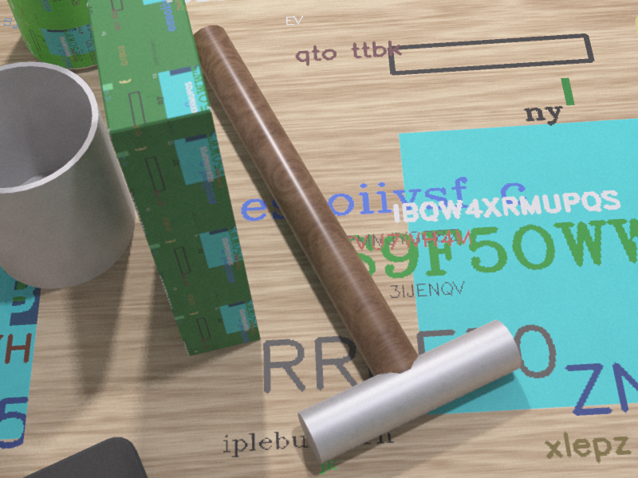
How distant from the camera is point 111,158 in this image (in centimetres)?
54.0

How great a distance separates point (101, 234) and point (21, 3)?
0.516 feet

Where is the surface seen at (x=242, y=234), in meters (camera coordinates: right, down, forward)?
(-0.042, -0.002, 0.584)

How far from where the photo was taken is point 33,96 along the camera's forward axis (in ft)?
1.823

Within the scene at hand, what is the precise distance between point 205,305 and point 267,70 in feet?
0.650

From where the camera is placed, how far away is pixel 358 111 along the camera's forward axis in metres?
0.627

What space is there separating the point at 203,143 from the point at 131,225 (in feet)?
0.633

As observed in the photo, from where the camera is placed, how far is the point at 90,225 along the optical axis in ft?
1.771

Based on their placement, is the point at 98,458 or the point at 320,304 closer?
the point at 98,458

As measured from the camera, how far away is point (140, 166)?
1.330ft

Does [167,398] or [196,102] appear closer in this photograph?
[196,102]

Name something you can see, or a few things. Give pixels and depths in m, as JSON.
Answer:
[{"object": "box", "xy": [174, 166], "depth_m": 0.410}]

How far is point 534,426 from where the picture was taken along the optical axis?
0.516m

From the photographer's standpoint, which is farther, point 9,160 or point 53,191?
point 9,160

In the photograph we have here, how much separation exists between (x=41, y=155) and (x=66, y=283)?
0.080m

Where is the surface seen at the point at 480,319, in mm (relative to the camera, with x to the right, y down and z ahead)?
(85, 42, 549)

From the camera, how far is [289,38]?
2.166 ft

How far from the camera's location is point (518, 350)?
513 millimetres
